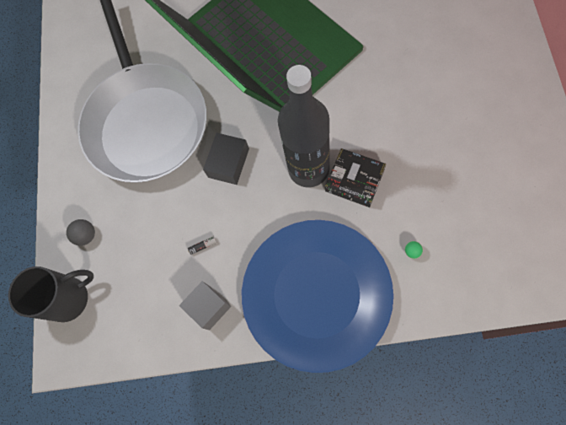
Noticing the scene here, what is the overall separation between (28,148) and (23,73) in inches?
13.56

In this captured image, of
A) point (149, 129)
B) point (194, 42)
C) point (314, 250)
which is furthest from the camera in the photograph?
point (149, 129)

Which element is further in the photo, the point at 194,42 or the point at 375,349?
the point at 375,349

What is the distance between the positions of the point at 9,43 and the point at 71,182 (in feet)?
4.97

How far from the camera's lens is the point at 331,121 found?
0.92 meters

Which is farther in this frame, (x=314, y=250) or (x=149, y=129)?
(x=149, y=129)

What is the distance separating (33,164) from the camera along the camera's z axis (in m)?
1.89

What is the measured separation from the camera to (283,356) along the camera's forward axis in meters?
0.78

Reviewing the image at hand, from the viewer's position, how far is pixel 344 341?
31.07 inches

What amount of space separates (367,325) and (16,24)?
6.776ft

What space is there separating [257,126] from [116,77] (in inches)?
11.20

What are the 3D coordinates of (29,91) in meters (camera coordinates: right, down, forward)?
(-1.022, -0.486, 1.994)

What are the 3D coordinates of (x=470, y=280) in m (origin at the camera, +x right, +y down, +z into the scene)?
(0.311, 0.112, 0.807)

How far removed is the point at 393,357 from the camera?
1570 millimetres

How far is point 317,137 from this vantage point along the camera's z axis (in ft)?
2.30

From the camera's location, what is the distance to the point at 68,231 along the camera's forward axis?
0.85 m

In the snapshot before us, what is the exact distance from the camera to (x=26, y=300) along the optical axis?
80.7cm
